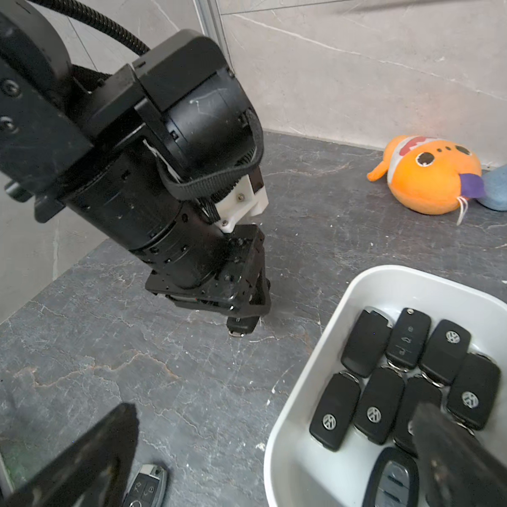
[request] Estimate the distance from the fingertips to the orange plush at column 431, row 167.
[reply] 38 centimeters, roughly.
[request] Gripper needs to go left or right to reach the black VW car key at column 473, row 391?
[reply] Looks like right.
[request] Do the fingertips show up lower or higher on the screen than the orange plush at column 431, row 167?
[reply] The fingertips are lower in the shot.
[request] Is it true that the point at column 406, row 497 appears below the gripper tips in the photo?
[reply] Yes.
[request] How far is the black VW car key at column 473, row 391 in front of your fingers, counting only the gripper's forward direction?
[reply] Still 12 centimeters.
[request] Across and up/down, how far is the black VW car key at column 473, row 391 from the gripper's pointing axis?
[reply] It's 18 centimeters to the right and 14 centimeters down in the gripper's frame.
